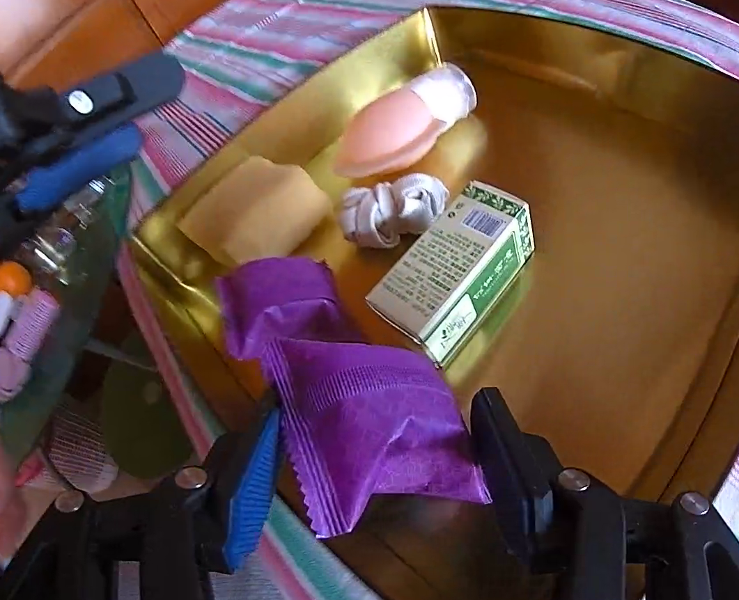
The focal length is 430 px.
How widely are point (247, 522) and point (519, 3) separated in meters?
0.45

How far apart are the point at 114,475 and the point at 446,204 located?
2.872 feet

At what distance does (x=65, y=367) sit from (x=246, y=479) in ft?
0.99

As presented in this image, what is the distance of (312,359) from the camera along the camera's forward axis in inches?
4.22

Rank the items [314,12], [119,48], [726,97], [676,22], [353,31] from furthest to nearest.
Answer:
[119,48], [314,12], [353,31], [676,22], [726,97]

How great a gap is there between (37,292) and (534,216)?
0.41 m

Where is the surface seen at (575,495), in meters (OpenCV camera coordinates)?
(0.038, 0.037, 0.068)

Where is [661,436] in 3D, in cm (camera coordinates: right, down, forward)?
(11.5, 5.6, 13.6)

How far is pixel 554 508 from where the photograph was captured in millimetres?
70

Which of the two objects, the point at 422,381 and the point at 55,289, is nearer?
the point at 422,381

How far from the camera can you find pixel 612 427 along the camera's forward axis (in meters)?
0.15

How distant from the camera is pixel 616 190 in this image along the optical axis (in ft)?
0.64

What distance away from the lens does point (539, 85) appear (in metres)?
0.25

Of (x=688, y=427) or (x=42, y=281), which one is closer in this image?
(x=688, y=427)

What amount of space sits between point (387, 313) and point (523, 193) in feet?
0.36

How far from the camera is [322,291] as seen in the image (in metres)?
0.19

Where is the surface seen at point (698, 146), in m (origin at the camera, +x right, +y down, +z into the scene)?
(0.197, -0.090, 0.189)

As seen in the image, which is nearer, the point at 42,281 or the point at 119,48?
the point at 42,281

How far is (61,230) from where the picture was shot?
0.37m

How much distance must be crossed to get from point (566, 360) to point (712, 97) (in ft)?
0.57

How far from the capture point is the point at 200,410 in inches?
8.52

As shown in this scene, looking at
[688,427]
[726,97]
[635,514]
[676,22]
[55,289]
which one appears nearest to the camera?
[635,514]

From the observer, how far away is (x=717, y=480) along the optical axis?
8.0 centimetres
